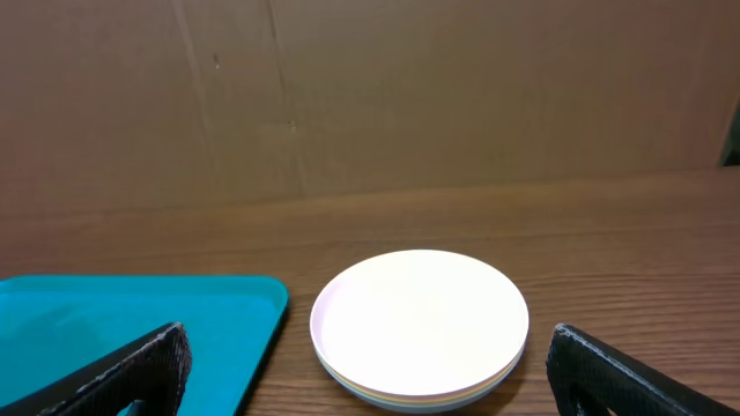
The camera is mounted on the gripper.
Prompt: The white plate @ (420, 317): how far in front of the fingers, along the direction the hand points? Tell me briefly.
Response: Roughly 20.4 cm ahead of the tips.

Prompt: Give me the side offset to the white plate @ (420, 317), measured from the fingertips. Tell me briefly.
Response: Something like 4.9 cm to the right.

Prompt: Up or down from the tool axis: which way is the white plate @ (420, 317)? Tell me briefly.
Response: The gripper should go down.

